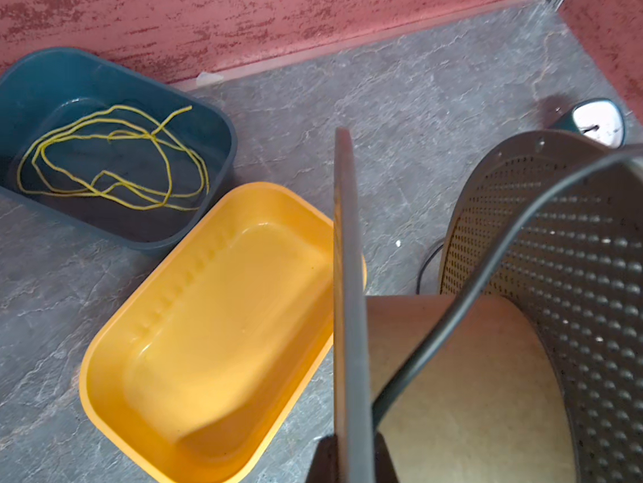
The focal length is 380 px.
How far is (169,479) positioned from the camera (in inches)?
11.83

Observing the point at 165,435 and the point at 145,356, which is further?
the point at 145,356

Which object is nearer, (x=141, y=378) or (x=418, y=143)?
(x=141, y=378)

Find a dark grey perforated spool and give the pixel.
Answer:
(635, 349)

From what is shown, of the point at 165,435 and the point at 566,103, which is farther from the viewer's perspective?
the point at 566,103

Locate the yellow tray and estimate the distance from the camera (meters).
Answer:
(222, 335), 0.399 meters

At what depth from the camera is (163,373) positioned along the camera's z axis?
0.383m

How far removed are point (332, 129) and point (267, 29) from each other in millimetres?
152

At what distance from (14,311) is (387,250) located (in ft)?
1.260

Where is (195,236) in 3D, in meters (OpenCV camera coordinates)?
(-0.116, -0.005, 0.370)

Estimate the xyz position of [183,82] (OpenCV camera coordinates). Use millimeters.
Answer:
(-180, -197, 524)

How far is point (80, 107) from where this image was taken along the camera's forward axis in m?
0.470

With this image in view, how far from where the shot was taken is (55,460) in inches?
14.08

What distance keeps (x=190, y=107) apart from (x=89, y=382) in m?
0.257

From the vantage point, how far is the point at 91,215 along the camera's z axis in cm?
42.1

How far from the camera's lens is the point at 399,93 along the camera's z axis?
1.755ft

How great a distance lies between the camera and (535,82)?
1.855 ft

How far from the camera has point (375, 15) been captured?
22.29 inches

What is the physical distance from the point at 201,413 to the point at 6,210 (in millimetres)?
291
